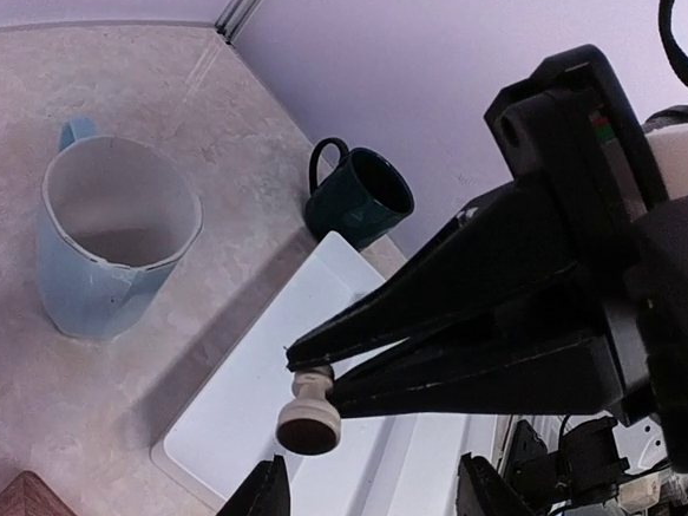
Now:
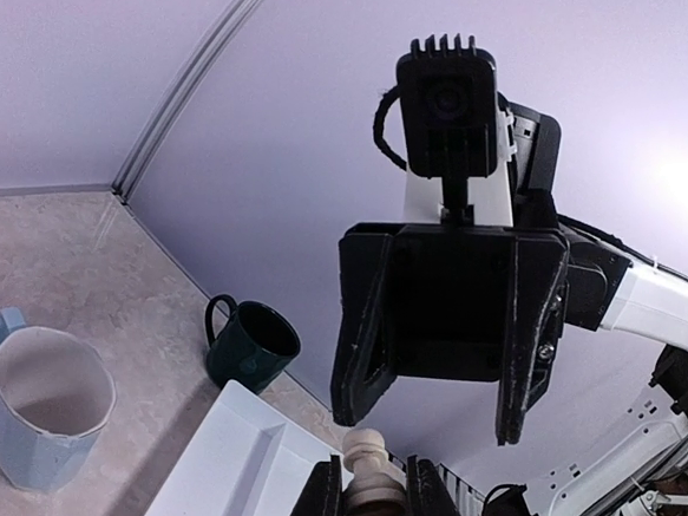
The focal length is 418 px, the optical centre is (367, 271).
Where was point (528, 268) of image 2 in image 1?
moved
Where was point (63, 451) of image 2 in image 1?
[122, 288]
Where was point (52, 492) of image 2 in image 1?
[105, 341]
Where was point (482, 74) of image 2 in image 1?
moved
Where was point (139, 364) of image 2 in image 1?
[230, 203]
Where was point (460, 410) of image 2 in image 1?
hidden
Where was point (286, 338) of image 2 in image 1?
[399, 194]
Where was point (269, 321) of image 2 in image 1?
[382, 174]
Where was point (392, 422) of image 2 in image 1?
hidden
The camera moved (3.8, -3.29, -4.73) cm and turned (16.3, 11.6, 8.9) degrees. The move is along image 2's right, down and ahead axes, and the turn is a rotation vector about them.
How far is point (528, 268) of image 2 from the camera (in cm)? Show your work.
In image 1: it moved, so can't triangulate
Depth: about 13.8 cm
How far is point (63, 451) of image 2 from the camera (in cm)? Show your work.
In image 1: (122, 288)
Lens distortion: too large to triangulate
Depth: about 18.0 cm
